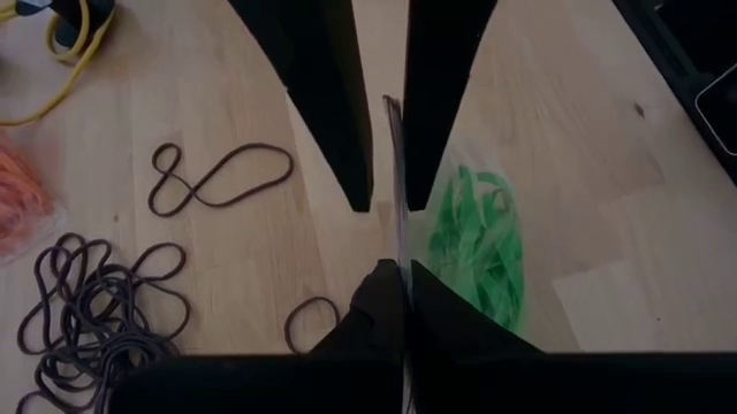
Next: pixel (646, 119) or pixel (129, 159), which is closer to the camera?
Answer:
pixel (646, 119)
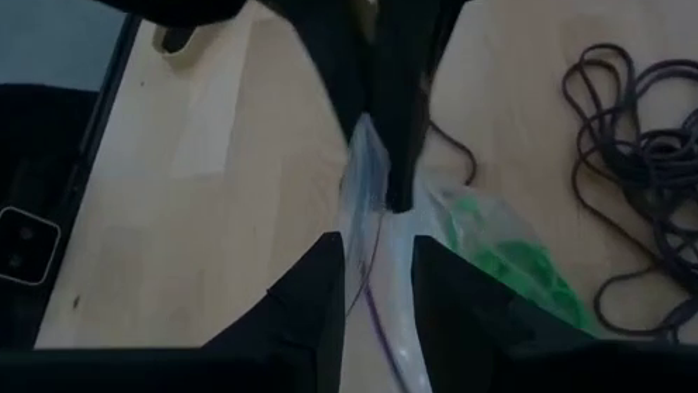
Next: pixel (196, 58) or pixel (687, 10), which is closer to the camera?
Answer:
pixel (687, 10)
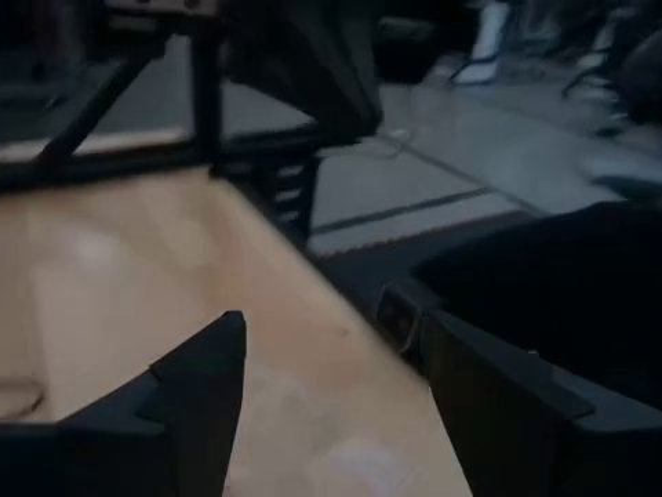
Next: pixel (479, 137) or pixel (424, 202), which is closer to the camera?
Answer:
pixel (424, 202)
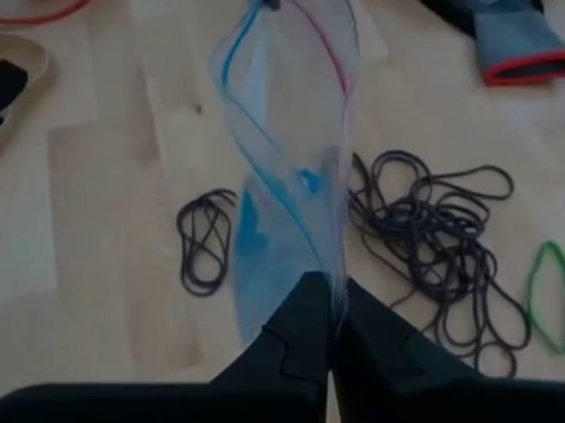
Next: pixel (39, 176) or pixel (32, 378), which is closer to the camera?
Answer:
pixel (32, 378)
